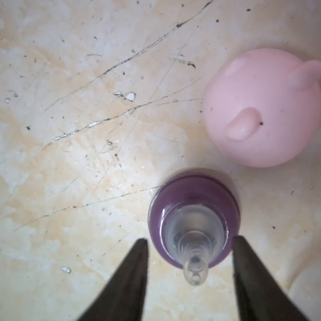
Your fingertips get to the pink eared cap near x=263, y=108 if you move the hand 0.035 m right, 0.060 m up and 0.028 m forward.
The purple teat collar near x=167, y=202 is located 0.040 m from the end effector's fingertips.
